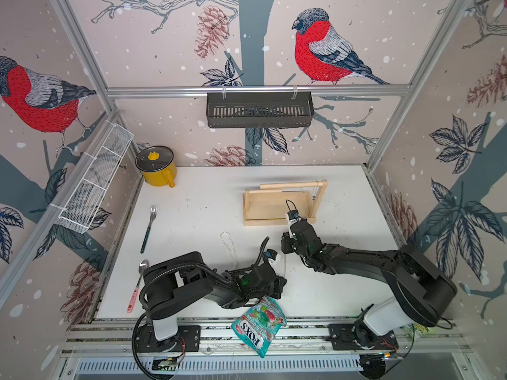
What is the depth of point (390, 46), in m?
0.84
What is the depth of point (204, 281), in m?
0.48
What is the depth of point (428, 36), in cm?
81.4
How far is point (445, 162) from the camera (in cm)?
76.4
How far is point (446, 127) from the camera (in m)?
0.77
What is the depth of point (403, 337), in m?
0.77
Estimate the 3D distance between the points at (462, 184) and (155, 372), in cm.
106.0
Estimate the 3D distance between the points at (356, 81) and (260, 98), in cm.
38.3
